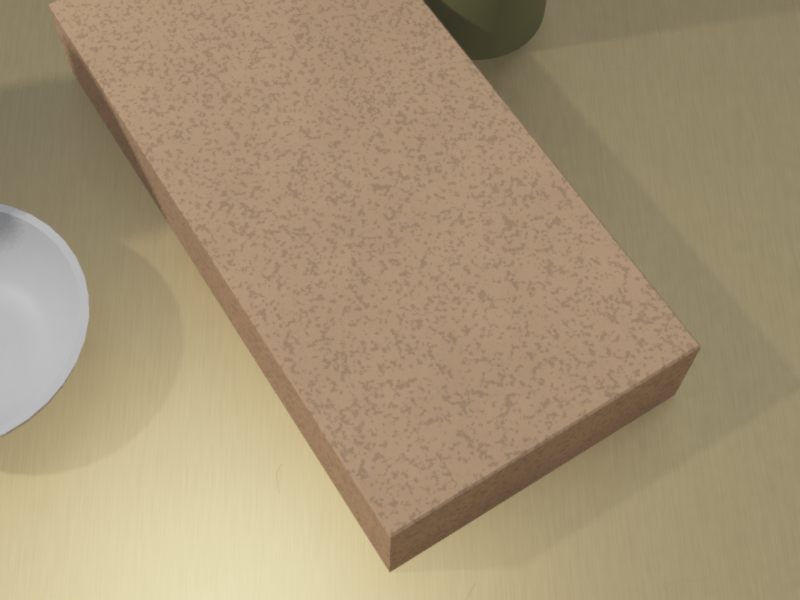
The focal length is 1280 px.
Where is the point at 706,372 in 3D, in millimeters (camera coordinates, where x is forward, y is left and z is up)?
(469, -112, -27)

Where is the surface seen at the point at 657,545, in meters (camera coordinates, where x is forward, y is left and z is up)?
(0.441, -0.088, -0.084)

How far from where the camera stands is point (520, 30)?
1.710 ft

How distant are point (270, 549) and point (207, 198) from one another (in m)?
0.123

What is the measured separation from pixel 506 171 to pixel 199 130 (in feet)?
0.364

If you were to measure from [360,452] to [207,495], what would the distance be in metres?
0.070

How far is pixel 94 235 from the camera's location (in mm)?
491

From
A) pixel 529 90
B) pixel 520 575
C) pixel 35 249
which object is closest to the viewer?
pixel 520 575

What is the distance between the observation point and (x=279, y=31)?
480 millimetres

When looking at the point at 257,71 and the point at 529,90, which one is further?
the point at 529,90

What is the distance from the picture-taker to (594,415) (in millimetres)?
419

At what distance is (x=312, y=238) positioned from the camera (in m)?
0.441

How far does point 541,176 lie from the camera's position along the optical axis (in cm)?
45.4

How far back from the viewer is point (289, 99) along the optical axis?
0.467 meters

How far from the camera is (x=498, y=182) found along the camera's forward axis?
45.2 cm

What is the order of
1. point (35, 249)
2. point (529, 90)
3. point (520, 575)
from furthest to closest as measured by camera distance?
point (529, 90) → point (35, 249) → point (520, 575)

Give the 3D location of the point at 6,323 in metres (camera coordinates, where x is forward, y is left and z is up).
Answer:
(0.470, 0.144, -0.009)

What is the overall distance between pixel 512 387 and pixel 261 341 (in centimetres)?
8.5

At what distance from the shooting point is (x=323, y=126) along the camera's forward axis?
0.462 meters

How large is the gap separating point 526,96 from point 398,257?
120 millimetres

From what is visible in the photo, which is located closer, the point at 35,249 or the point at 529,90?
the point at 35,249

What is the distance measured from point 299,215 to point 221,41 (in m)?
0.081

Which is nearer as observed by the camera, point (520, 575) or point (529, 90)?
point (520, 575)
